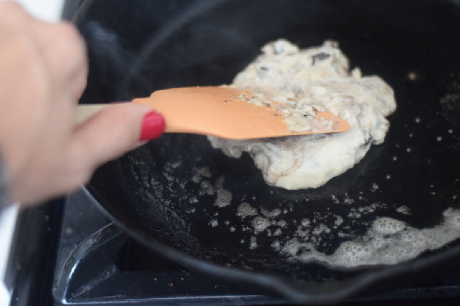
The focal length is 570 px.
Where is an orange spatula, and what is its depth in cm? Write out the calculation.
Position in the image: (222, 114)
Opposite edges: (80, 104), (349, 126)
Size in pixels = sqrt((349 - 80)^2 + (126 - 104)^2) = 270 px
Actual size ≈ 13.0 cm
Depth = focal length * actual size / size in pixels = 570 * 13.0 / 270 = 27.4 cm
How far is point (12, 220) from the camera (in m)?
0.279
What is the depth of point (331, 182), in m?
0.300
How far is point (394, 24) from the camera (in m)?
0.357
